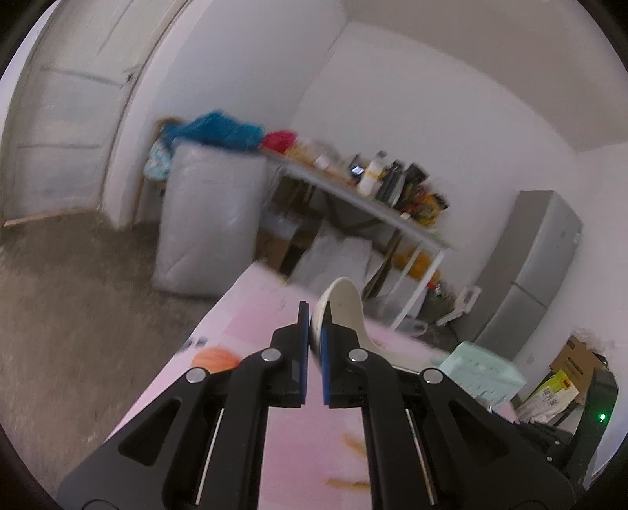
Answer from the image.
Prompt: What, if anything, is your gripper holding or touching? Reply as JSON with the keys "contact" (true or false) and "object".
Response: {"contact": true, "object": "thin curved cream-coloured object"}

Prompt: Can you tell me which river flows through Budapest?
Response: The Danube flows through Budapest.

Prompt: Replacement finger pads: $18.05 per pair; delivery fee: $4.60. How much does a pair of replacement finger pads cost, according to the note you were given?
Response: $18.05 per pair

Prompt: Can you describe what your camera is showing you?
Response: My black gripper is in front of a pink surface, with a cluttered table, a grey refrigerator and a closed door in the room behind it.

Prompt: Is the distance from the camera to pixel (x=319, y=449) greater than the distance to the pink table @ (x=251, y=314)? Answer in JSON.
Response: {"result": false}

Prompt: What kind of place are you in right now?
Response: A white-walled indoor room

